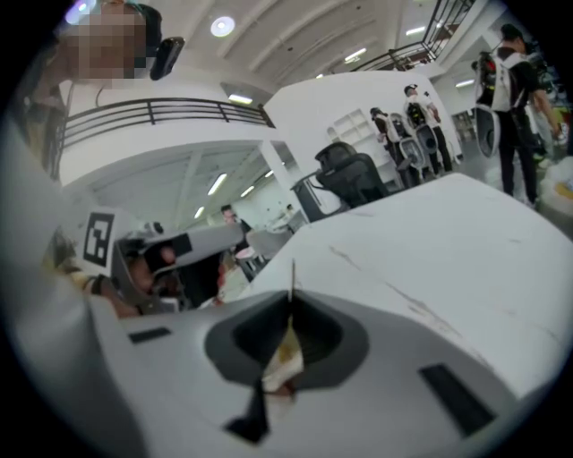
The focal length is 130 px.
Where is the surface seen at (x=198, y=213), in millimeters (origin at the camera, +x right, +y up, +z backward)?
(-3613, 498, -4660)

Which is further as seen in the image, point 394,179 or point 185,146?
point 394,179

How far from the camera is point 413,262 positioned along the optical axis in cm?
16.8

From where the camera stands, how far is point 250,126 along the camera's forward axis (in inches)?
98.08

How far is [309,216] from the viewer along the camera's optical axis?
2.612m

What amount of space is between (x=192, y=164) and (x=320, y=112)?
294.0 cm

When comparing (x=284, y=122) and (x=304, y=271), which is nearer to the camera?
(x=304, y=271)

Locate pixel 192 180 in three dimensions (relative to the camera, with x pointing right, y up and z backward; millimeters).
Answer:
(-2272, 1060, -2612)

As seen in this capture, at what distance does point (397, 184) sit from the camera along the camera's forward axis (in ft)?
7.962

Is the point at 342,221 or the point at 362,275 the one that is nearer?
the point at 362,275

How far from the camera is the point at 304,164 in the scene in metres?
3.232

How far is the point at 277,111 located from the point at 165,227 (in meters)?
5.470

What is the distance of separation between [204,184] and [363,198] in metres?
4.213

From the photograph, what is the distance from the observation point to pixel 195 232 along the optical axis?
4.70 inches

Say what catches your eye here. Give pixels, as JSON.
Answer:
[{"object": "spoon", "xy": [293, 275]}]

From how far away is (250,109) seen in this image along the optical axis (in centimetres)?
286.4

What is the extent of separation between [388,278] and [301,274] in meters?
0.198

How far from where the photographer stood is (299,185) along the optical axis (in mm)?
2427
